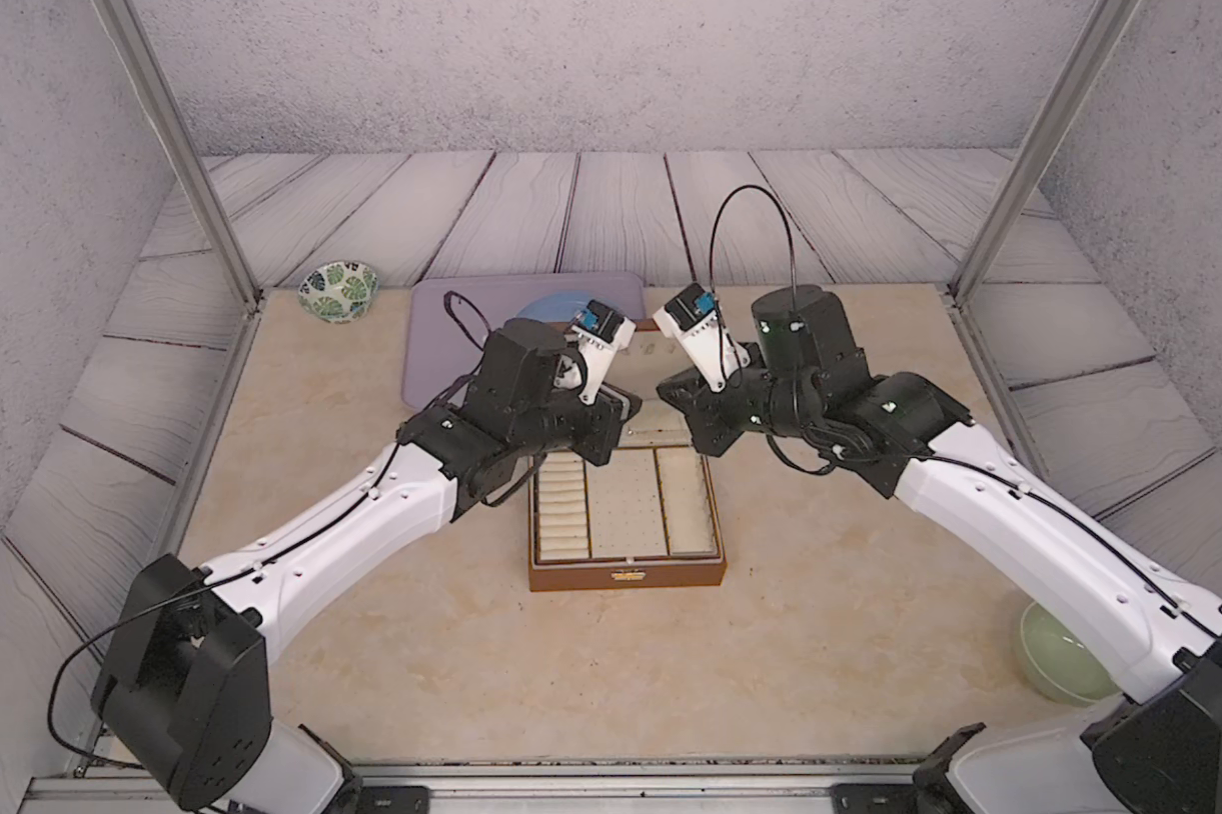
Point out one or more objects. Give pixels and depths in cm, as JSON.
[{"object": "green leaf pattern bowl", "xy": [337, 290], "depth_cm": 121.8}]
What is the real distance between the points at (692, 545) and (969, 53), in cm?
71.6
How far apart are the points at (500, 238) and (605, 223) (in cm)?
16.6
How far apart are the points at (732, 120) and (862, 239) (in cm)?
32.1
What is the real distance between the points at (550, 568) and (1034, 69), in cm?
88.6
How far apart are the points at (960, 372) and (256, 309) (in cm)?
111.0
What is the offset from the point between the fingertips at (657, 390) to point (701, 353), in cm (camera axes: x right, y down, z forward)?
2.7, -3.9, -9.6
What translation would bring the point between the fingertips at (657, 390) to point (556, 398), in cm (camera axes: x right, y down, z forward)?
-10.0, 0.1, -9.7
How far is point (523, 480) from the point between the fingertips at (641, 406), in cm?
15.4
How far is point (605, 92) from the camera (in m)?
1.01
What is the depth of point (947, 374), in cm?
113.0
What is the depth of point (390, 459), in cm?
55.0
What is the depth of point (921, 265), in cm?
124.1
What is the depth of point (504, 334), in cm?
62.3
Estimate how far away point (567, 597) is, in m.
0.90
